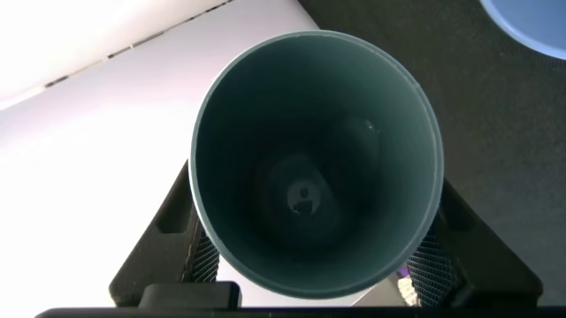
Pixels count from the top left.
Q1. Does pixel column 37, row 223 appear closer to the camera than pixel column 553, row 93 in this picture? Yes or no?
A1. No

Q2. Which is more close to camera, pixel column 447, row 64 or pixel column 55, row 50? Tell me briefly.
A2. Pixel column 447, row 64 is in front.

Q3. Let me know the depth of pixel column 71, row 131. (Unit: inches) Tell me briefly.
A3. About 15 inches from the camera.

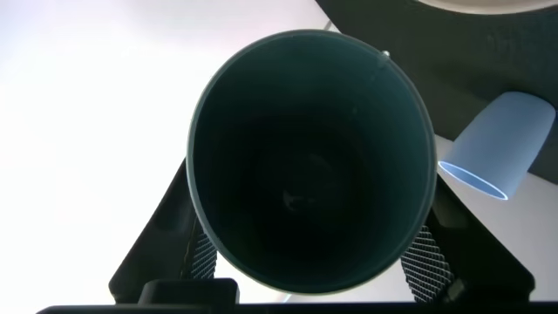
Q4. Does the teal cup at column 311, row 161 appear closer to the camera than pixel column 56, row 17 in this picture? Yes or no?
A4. Yes

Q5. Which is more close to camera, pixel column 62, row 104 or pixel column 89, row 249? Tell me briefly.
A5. Pixel column 62, row 104 is in front.

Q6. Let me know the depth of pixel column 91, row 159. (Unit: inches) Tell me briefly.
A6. About 20 inches from the camera.

